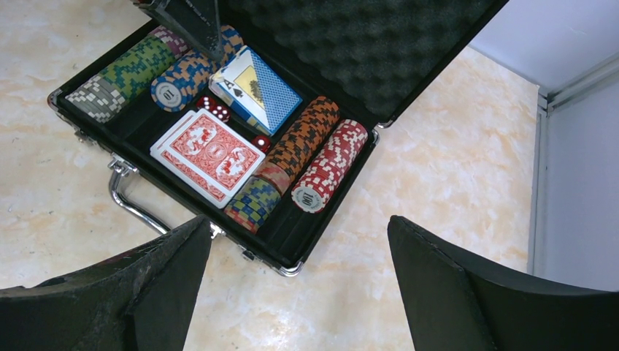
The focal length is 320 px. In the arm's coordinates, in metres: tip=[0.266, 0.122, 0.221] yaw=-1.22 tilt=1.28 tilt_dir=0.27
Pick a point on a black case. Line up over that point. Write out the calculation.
Black case: pixel (360, 51)
Spot straight below the gripper: (251, 270)
Offset right in the image ≈ 0.092 m
Offset up in the image ≈ 0.227 m
Image right, in the arm's axes = (cos(yaw), sin(yaw)) = (cos(-1.22), sin(-1.22)) = (0.344, -0.939)
Image up, in the arm's axes = (-sin(yaw), cos(yaw)) = (0.939, 0.344)
Move = offset right · image right + offset up · image up = 0.092 · (0.344, -0.939) + 0.227 · (0.939, 0.344) = (0.245, -0.008) m
New position = tip + move = (0.266, 0.122) + (0.245, -0.008) = (0.511, 0.114) m
Distance to move = √(0.245² + (-0.008)²) = 0.245 m
Lined up to begin with (within 0.02 m)? 0.245 ≥ 0.02, so no
